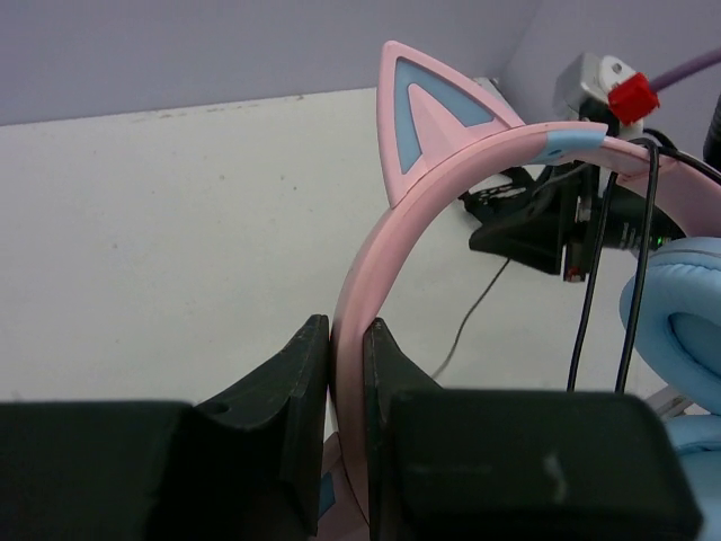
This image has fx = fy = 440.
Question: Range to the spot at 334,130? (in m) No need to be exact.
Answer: Its depth is about 0.76 m.

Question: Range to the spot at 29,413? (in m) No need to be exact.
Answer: Its depth is about 0.03 m.

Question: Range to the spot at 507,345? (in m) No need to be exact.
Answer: Its depth is about 0.62 m.

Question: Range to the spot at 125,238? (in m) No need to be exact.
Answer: Its depth is about 0.56 m.

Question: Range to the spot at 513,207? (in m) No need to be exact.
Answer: Its depth is about 0.36 m.

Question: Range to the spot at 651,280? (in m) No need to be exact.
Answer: Its depth is about 0.18 m.

